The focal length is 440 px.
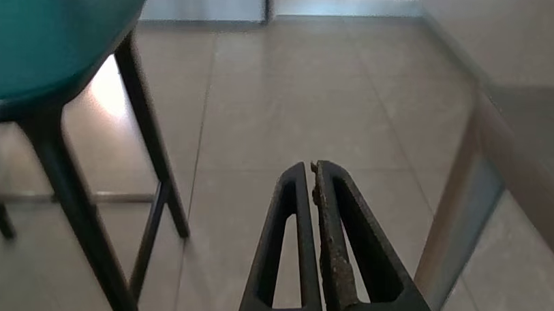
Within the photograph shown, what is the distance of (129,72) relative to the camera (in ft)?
2.38

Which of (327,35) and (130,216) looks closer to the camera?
(130,216)

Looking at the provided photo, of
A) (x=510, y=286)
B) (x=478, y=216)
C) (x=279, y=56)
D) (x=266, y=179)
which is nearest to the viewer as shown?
(x=478, y=216)

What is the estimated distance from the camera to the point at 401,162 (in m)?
1.28

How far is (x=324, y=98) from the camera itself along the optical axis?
5.190ft

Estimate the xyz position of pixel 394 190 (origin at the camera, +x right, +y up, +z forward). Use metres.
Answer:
(0.317, -0.094, 1.173)

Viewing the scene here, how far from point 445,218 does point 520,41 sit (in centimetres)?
113.1

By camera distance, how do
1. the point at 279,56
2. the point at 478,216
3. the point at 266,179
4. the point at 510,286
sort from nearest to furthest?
1. the point at 478,216
2. the point at 510,286
3. the point at 266,179
4. the point at 279,56

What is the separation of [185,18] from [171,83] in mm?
567

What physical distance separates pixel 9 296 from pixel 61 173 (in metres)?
0.56

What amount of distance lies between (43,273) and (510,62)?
1.45m

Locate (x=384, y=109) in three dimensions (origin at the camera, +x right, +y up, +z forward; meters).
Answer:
(0.373, 0.155, 1.521)

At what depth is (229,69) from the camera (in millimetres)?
1770

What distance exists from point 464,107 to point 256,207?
34.59 inches

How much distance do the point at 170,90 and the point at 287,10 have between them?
88.6 centimetres

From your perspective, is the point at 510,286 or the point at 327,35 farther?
the point at 327,35

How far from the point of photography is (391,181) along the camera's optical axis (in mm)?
1206

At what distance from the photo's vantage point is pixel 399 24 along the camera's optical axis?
7.116 ft

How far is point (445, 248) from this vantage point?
474 mm

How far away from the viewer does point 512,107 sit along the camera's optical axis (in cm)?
36.6

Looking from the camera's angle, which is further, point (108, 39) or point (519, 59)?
point (519, 59)

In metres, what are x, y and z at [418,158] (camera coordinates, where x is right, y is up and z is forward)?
(0.420, -0.009, 1.291)

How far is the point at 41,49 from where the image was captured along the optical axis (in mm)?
395
